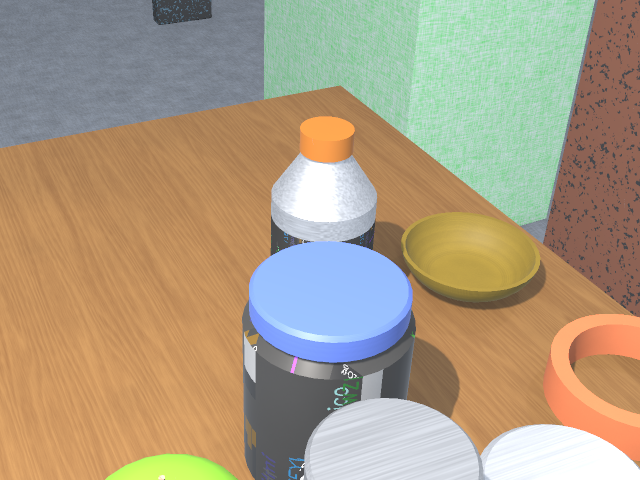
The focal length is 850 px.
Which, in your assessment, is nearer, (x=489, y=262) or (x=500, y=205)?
(x=489, y=262)

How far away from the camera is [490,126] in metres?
1.998

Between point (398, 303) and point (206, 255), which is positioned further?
point (206, 255)

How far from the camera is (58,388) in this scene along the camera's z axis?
0.482 meters

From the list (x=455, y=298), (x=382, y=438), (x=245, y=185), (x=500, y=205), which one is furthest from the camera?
(x=500, y=205)

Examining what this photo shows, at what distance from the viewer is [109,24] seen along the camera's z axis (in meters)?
3.360

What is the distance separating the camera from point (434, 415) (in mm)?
342

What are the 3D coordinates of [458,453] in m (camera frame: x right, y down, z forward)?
(0.053, 0.082, 0.326)

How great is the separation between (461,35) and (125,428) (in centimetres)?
151.4

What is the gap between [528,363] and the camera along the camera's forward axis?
1.689 ft

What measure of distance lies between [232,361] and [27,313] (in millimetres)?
138

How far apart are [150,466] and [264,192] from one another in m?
0.349

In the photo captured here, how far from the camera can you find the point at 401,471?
31.7 cm

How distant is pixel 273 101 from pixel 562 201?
0.472 metres

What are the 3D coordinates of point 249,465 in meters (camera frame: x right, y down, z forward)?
(-0.036, 0.114, 0.428)

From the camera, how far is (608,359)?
521 millimetres

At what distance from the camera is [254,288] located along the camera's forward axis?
1.250 feet
